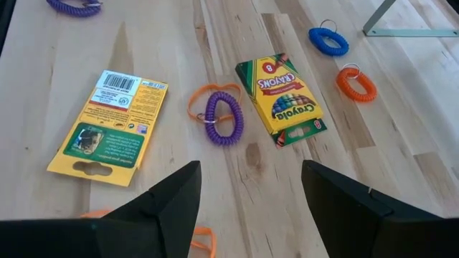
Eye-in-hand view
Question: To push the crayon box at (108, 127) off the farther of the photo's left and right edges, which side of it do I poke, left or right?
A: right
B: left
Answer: B

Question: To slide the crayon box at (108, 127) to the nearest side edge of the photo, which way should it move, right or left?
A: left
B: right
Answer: A

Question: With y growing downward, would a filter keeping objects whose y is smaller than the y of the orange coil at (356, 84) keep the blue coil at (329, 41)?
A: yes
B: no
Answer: A

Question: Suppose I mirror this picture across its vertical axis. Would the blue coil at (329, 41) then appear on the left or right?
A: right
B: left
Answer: B

